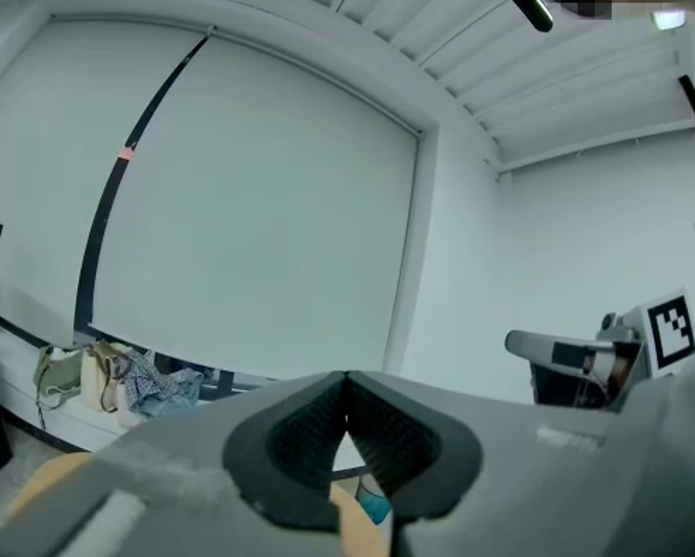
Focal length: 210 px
- In this picture, how far from the camera is the pale wall panel located at <250, 207>? Reply in plain English.
- That's 95.7 centimeters.
- Distance from the spot at <298, 239> to the spot at <318, 190>? Reply in plain English.
- I get 30.2 centimeters.
- Could you tell me how far apart the spot at <370, 221> and the pale wall panel located at <250, 207> really are? Reply in plain English.
- It's about 68.7 centimeters.
- Find the depth of the spot at <389, 372>. Reply in plain English.
- Its depth is about 125.2 centimeters.
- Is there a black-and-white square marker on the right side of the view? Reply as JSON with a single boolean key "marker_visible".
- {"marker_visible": true}
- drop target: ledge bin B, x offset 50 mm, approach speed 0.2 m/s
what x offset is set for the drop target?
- The x offset is set to 50 mm.
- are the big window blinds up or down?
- Pulled down
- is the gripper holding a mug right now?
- No, no mug there.
